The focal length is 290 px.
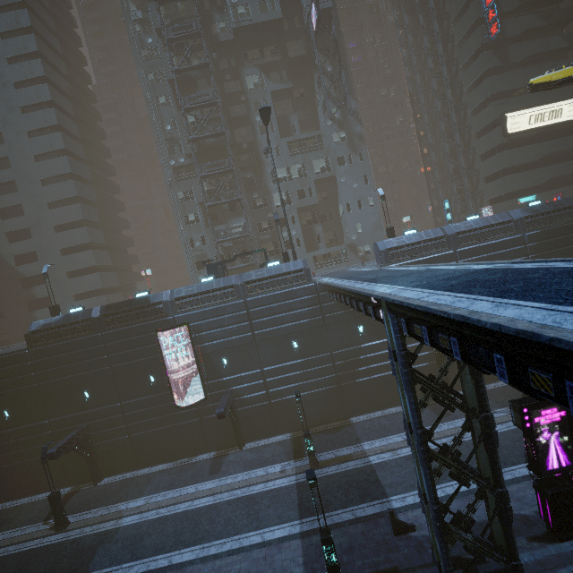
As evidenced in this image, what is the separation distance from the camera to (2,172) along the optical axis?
3581cm

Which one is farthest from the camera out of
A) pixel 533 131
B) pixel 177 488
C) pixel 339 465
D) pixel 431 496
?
pixel 533 131

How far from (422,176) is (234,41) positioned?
45705 mm

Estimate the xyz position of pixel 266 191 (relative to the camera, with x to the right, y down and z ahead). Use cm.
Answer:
(-261, -1236, 3712)

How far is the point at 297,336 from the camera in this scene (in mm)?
24031

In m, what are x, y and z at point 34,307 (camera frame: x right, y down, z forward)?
(-32.55, 2.72, 37.00)

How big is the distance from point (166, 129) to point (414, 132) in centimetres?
5182

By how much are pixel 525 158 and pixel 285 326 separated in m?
37.1

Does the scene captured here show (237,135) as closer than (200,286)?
No

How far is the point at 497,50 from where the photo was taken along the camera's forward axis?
34.6 meters

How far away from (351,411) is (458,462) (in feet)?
47.1

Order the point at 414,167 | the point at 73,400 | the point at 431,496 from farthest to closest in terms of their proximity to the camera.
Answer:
1. the point at 414,167
2. the point at 73,400
3. the point at 431,496

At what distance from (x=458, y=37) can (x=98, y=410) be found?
194 ft

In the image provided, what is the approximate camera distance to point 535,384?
15.4 feet

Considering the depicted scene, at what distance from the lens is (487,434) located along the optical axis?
10.7 metres

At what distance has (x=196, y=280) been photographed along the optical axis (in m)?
37.0

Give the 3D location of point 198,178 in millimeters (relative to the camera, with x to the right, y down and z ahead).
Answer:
(-10870, -13297, 35312)

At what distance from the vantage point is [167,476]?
22250 millimetres

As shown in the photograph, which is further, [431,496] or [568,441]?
[568,441]

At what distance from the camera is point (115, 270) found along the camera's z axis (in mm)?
43188

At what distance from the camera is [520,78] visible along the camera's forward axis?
34.8m

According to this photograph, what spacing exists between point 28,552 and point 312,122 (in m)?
50.7

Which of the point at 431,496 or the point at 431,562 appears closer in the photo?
the point at 431,496
